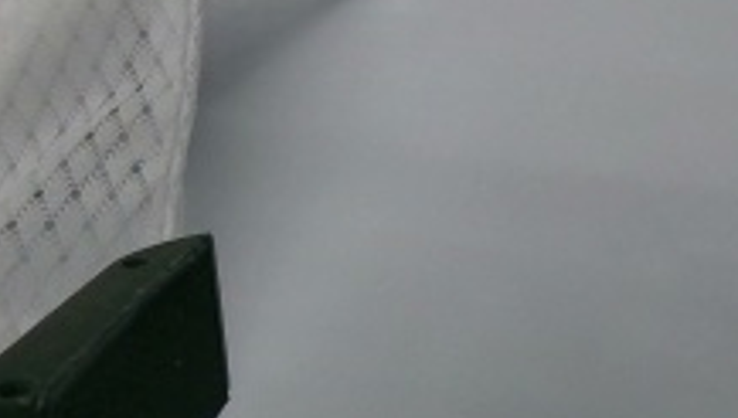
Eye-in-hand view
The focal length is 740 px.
Query: What distance is pixel x=226, y=52 from the camera at? Measure in cm. A rough figure will do.
Result: 23 cm.
Query: quick q: pixel x=688, y=35 under 10 cm from the cam? Yes or no?
Result: No.
Query: Which of pixel x=307, y=103 and pixel x=127, y=283 is at the front, depth-wise?
Result: Pixel x=127, y=283.
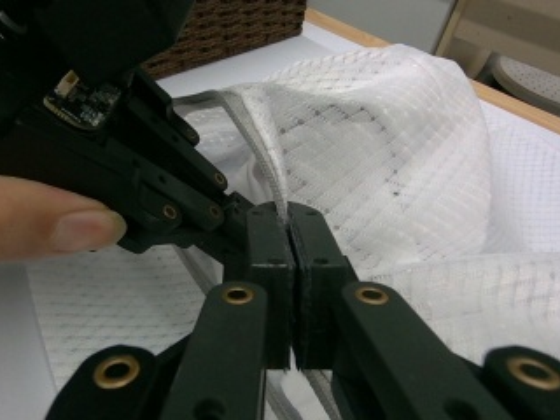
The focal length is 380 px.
Query: What distance is pixel x=154, y=67 from the camera at? Measure in cm. A rough figure will do.
Result: 30 cm.
Query: quick q: pixel x=97, y=48 under 10 cm from the cam? Yes or no?
Result: Yes.
Query: Which of pixel x=209, y=39 and pixel x=398, y=345 is at the front, depth-wise?
Result: Pixel x=398, y=345.
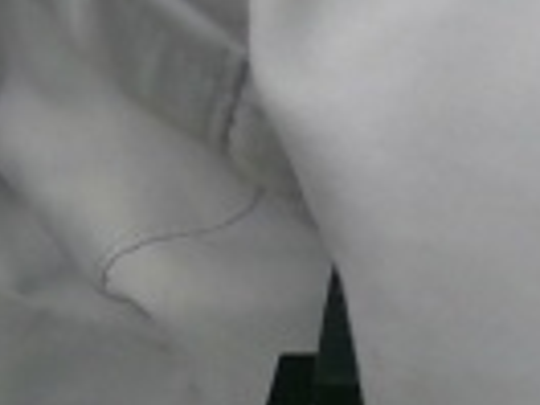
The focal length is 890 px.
Query: What distance is pixel x=456, y=128 from the camera at? Measure in cm. A rough figure will do.
Result: 7 cm.
Query: quick q: pixel x=452, y=104 under 3 cm from the cam? Yes or no?
Result: No.
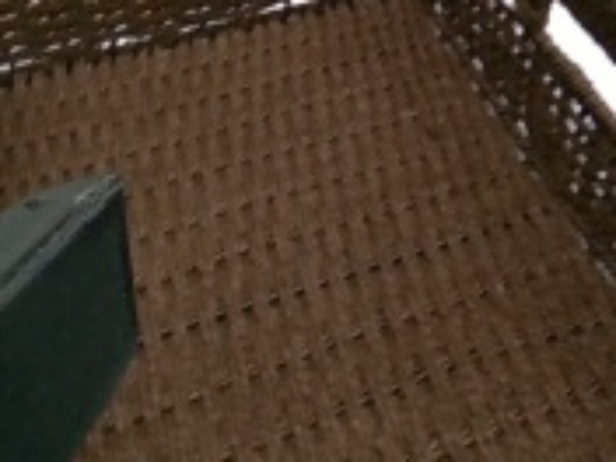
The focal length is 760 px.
Query: What distance is pixel x=383, y=288 from the camera at? Measure in cm. A rough figure will do.
Result: 31 cm.
Query: quick q: pixel x=19, y=124 under 25 cm from the cam? Yes or no?
Result: No.
